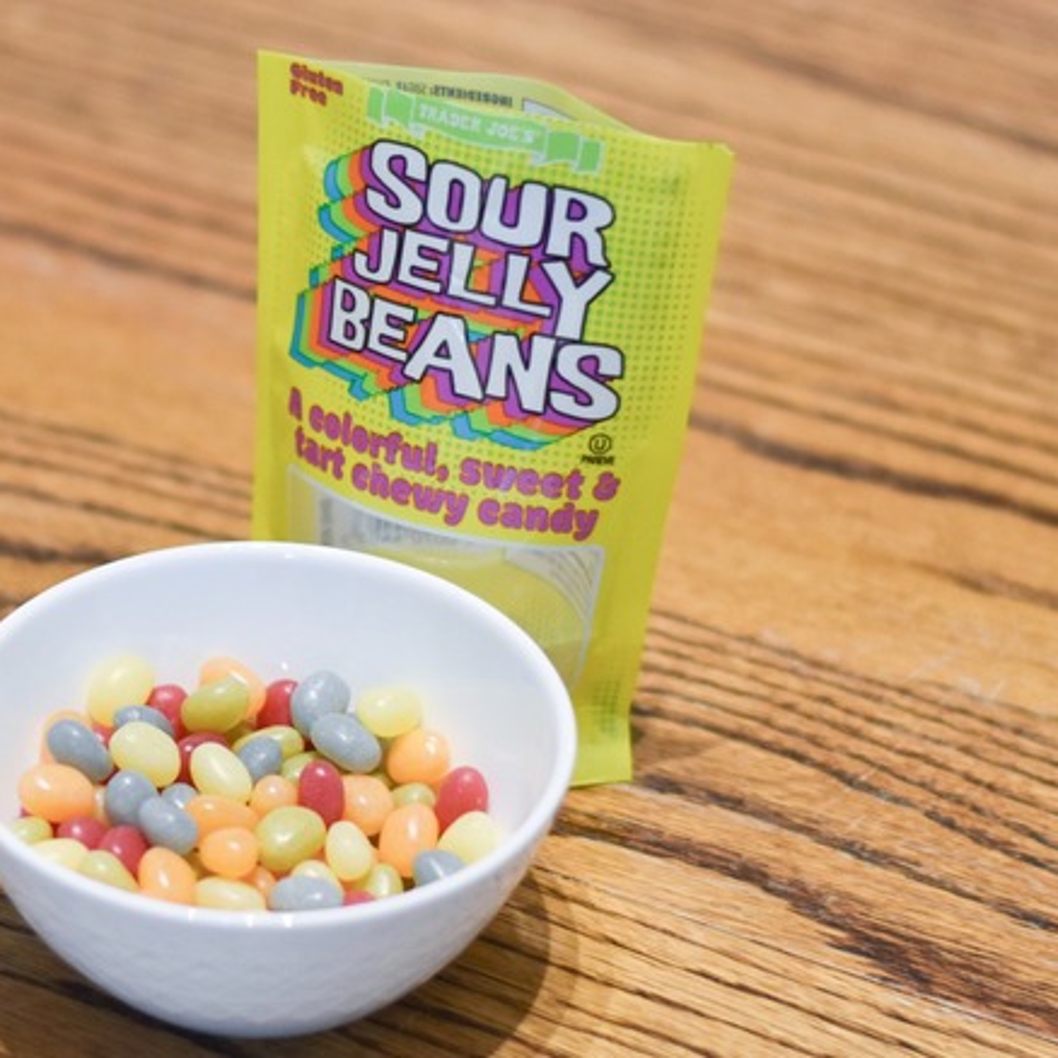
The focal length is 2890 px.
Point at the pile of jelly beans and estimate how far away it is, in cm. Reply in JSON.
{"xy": [250, 791], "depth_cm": 60.7}
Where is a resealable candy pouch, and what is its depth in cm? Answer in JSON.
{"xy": [479, 344], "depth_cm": 63.1}
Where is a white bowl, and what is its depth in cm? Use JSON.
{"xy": [278, 641], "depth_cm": 64.6}
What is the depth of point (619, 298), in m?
0.621
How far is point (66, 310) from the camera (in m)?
0.832
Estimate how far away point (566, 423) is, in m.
0.633
